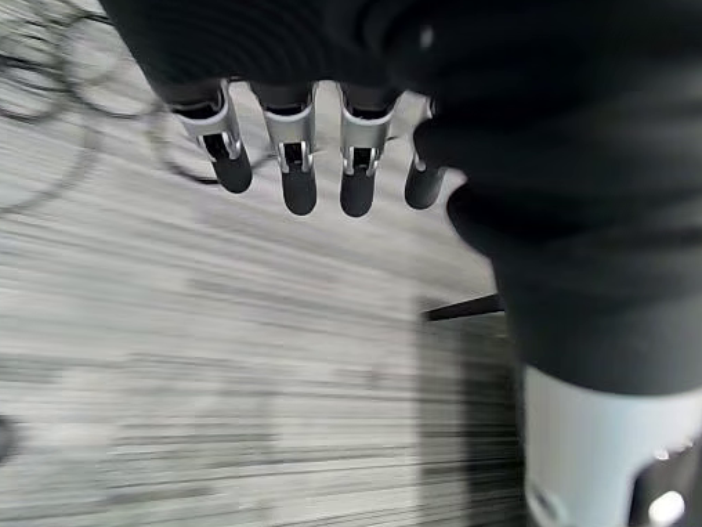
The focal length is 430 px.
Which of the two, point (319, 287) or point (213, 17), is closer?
point (213, 17)

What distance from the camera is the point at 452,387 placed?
986 millimetres

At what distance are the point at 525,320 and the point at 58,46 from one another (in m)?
0.742

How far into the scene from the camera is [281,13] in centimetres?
6.7

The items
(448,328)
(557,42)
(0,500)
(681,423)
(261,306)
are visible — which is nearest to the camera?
(557,42)

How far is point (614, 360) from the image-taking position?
70 mm

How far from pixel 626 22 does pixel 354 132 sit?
4.14 inches

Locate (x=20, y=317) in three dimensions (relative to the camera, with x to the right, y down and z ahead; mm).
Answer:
(-396, 65, 504)

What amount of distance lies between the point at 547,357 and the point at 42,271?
61.3 cm

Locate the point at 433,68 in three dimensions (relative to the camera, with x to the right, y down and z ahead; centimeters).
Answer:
(1.2, -2.8, 6.3)

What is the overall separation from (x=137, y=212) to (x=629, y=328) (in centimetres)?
64.8

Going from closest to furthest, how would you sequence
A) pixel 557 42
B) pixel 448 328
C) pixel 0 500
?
pixel 557 42 → pixel 0 500 → pixel 448 328

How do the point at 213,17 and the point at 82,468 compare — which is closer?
the point at 213,17

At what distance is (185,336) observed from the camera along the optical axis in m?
0.613

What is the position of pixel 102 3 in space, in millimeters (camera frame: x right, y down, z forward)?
(-40, -42, 70)

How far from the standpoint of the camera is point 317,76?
7.9 cm

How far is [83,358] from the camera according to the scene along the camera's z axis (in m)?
0.531

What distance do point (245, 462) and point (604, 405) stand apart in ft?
2.156

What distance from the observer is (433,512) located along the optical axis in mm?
876

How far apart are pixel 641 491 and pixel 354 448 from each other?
756mm

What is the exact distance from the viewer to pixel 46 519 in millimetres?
478

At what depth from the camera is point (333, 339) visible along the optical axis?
2.584 ft

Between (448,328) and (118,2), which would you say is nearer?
(118,2)
